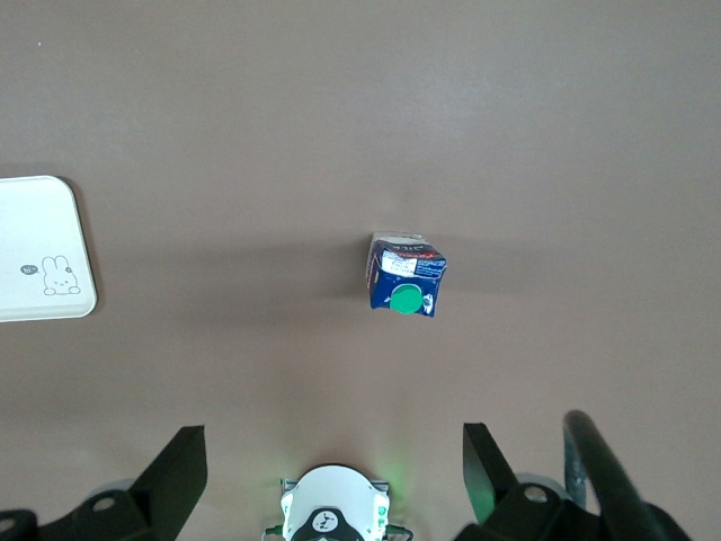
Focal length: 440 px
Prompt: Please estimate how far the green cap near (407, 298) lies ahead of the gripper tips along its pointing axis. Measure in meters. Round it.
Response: Approx. 0.29 m.

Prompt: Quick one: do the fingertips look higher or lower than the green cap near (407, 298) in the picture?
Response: The fingertips are lower in the picture.

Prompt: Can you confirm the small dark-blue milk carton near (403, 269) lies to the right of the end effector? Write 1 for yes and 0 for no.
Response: 1

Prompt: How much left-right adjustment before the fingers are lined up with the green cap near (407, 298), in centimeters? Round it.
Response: Estimate: 6 cm to the right.

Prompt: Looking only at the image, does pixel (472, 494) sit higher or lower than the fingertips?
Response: In the image, pixel (472, 494) appears lower than the fingertips.

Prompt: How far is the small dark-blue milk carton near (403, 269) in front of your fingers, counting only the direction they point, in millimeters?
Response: That'd be 292 mm.

